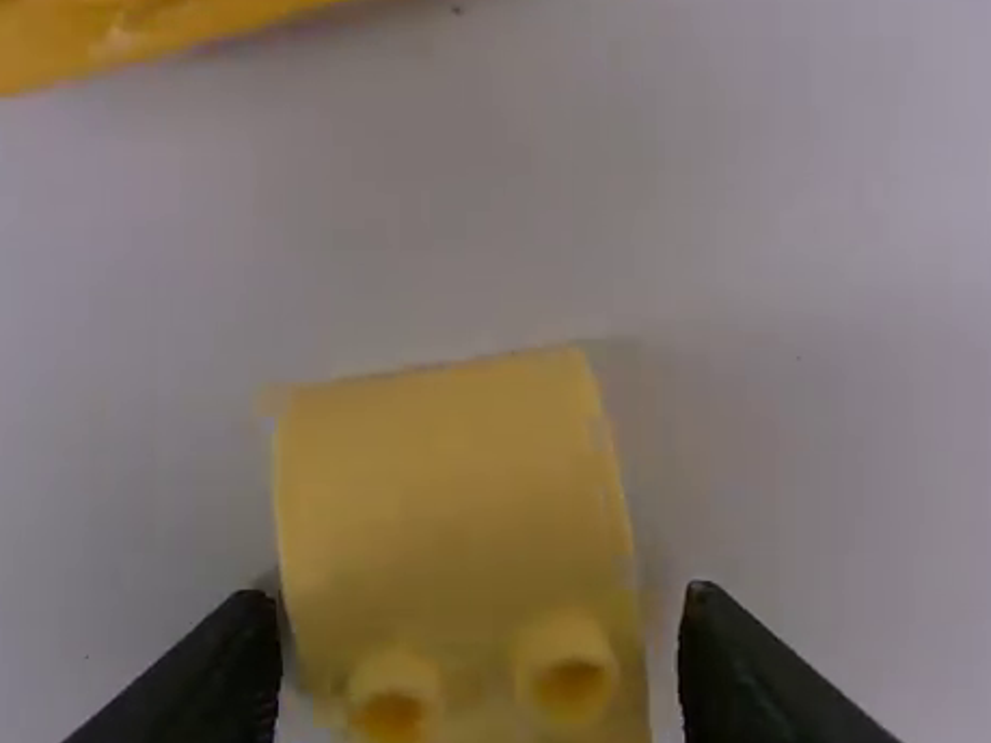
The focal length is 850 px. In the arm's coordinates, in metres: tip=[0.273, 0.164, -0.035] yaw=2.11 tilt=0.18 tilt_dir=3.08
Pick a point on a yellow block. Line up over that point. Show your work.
Yellow block: at (458, 495)
Going straight down, the gripper lands at: (477, 633)
Error right in the picture ≈ -0.002 m
Error up in the picture ≈ 0.023 m
Picture right, in the arm's axes = (cos(yaw), sin(yaw)) = (cos(2.11), sin(2.11)) = (-0.513, 0.858)
Picture up, in the arm's axes = (-sin(yaw), cos(yaw)) = (-0.858, -0.513)
Move = error right × picture right + error up × picture up = -0.002 × (-0.513, 0.858) + 0.023 × (-0.858, -0.513) = (-0.019, -0.014) m
Target = tip + move = (0.273, 0.164) + (-0.019, -0.014) = (0.254, 0.150) m
Length of the move = √((-0.019)² + (-0.014)²) = 0.024 m
Already lined up (within 0.02 m)? 0.024 ≥ 0.02, so no
